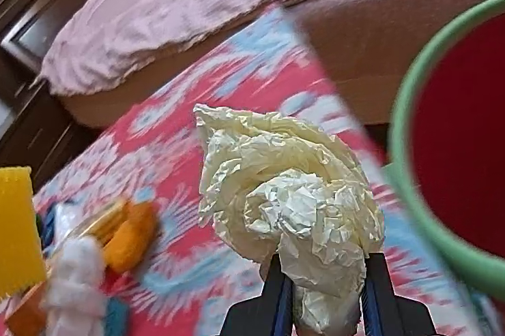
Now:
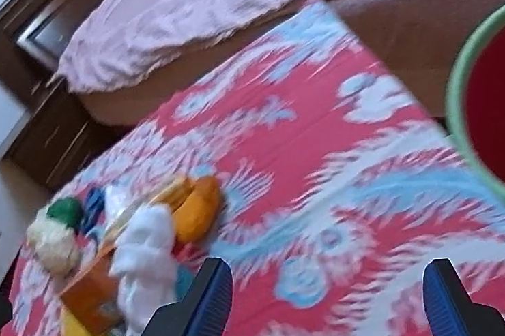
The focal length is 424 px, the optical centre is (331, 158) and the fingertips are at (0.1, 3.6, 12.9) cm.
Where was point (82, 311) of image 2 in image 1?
out of view
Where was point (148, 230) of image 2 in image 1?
[74, 264]
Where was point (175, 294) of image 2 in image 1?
[105, 328]
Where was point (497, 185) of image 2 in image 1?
[434, 227]
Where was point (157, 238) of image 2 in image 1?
[81, 273]
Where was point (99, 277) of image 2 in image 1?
[35, 306]
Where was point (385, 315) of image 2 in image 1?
out of view
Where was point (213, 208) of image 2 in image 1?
[145, 238]
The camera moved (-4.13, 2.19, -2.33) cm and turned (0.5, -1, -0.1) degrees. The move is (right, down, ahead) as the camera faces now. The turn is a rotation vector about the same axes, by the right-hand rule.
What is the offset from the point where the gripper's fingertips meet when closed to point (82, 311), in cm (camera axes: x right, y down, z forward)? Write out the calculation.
In image 1: out of view, so can't triangulate
Depth by eye ≈ 26.0 cm
Right of the camera ≈ -18.5 cm
Down from the camera ≈ 11.4 cm
Offset = (right, down, depth) - fingertips = (-18.5, 11.4, 26.0) - (0.1, 3.6, 12.9) = (-18.6, 7.8, 13.1) cm
If I closed now, would that point be between the fingertips? no
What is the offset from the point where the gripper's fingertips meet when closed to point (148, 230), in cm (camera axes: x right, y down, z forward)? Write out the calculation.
In image 1: (74, 264)
Lens distortion: too large to triangulate
Depth by eye ≈ 24.6 cm
Right of the camera ≈ -11.5 cm
Down from the camera ≈ 4.5 cm
Offset = (right, down, depth) - fingertips = (-11.5, 4.5, 24.6) - (0.1, 3.6, 12.9) = (-11.6, 0.9, 11.7) cm
If I closed now, would that point be between the fingertips? no
